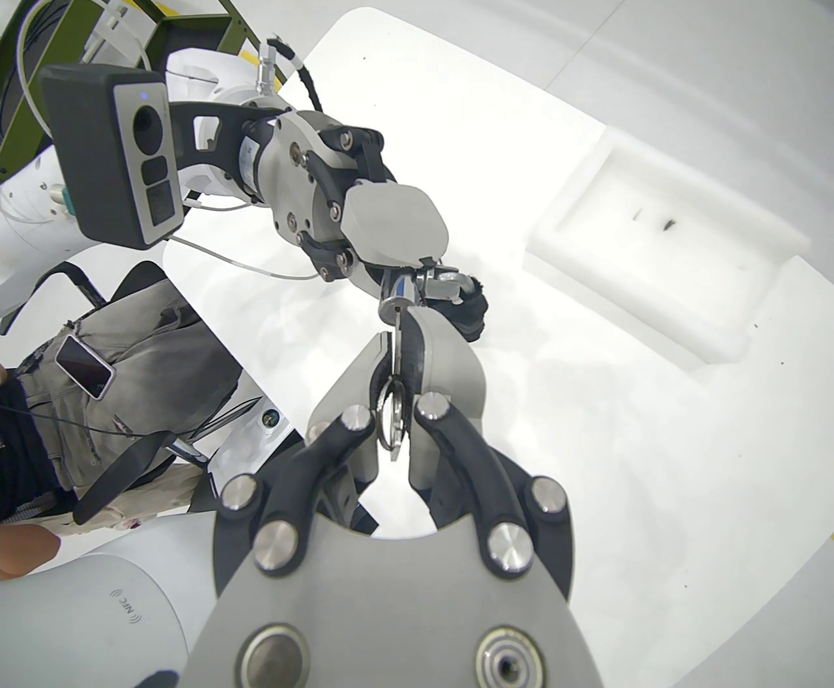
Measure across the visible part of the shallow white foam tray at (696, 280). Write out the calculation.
Physical size ≈ 17.2 cm
Edges: (630, 315), (704, 175)
Size in pixels = sqrt((704 - 630)^2 + (315 - 175)^2) = 158 px
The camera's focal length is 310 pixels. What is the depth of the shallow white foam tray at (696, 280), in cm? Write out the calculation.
Depth = focal length * physical size / size in pixels = 310 * 17.2 / 158 = 33.7 cm
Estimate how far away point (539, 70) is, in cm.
102.1
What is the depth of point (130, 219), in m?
0.130
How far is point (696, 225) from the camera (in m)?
0.341
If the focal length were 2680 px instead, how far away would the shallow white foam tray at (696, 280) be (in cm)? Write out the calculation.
Depth = focal length * physical size / size in pixels = 2680 * 17.2 / 158 = 291.7 cm
